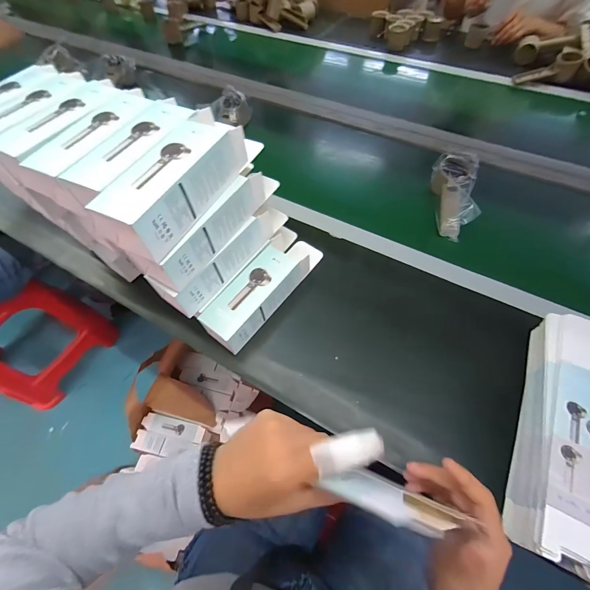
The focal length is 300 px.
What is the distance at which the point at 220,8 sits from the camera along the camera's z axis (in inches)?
49.37

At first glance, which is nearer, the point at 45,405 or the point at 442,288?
the point at 442,288

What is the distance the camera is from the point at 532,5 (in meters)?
0.980

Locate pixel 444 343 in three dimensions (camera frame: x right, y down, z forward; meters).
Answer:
(0.249, 0.080, 0.499)

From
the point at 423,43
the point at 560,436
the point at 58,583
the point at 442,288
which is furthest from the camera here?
the point at 423,43

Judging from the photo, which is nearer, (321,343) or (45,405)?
(321,343)

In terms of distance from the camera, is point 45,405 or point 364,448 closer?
point 364,448

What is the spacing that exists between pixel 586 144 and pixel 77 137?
1262mm

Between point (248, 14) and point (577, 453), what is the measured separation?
154.1 centimetres

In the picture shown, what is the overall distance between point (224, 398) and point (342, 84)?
5.191 feet

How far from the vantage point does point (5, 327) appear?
123.7cm

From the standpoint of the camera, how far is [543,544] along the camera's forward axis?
0.926ft

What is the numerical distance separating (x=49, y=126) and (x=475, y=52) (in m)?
1.274

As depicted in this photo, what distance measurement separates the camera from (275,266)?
460 mm

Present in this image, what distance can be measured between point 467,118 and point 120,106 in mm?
1238

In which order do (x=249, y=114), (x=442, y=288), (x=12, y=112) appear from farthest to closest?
(x=249, y=114) > (x=442, y=288) > (x=12, y=112)

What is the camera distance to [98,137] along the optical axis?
0.347 meters

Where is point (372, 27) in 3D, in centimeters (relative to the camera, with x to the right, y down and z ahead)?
(27.6, -94.8, 106.4)

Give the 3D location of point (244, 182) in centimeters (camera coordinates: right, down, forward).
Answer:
(-6.6, -14.6, 39.2)

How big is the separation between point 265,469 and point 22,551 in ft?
0.683

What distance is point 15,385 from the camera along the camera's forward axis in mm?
975

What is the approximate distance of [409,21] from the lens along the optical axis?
98.5cm

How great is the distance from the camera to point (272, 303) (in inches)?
18.59
